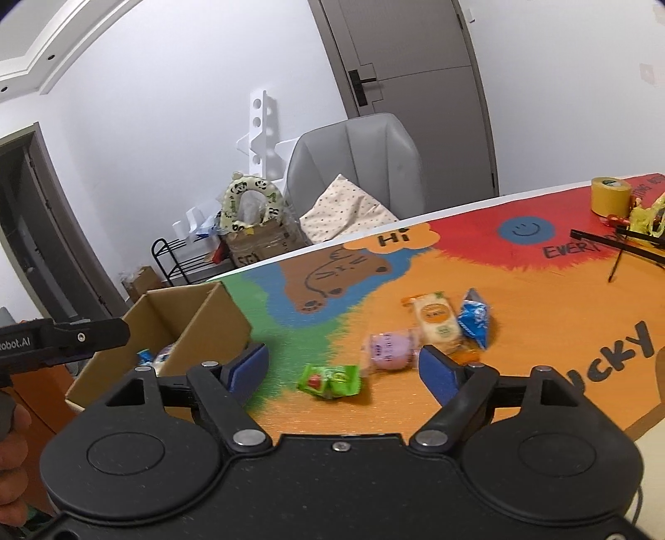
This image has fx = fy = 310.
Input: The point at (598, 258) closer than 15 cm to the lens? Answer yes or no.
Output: no
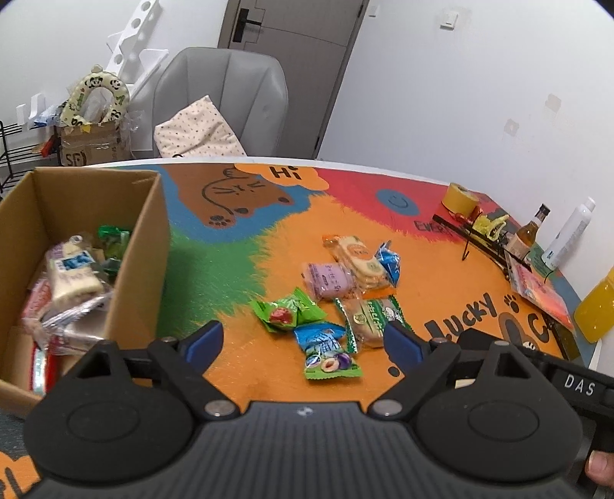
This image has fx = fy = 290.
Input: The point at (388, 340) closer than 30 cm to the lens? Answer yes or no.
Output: yes
